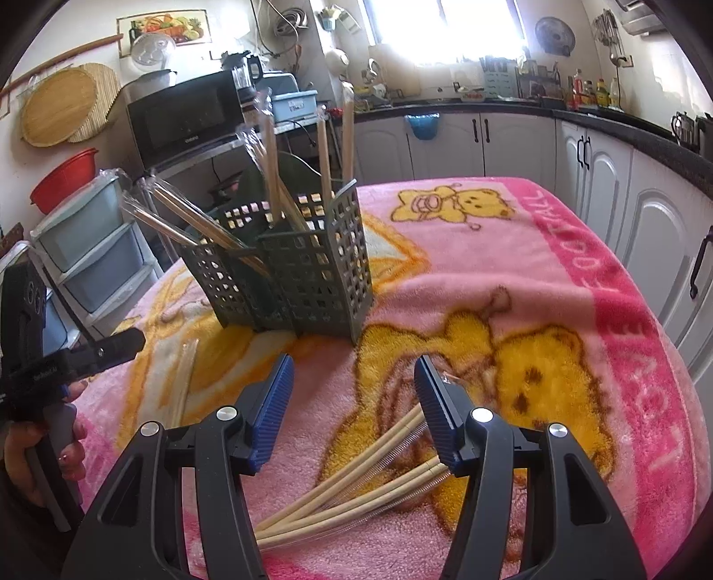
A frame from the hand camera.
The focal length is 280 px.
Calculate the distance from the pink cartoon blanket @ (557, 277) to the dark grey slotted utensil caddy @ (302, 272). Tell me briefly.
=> Just about 25.9 cm.
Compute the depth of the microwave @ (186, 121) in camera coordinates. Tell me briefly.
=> About 63.2 cm from the camera.
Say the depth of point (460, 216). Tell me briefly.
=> It's 38.7 cm away.
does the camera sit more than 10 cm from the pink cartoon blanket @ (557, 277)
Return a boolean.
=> True
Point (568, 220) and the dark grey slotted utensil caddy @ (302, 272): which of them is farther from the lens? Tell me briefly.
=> It's point (568, 220).
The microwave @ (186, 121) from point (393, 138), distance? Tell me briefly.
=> Roughly 106.8 cm.
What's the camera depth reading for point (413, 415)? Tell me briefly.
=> Looks like 16.5 cm.
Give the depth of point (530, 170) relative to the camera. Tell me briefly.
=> It's 109.4 cm away.
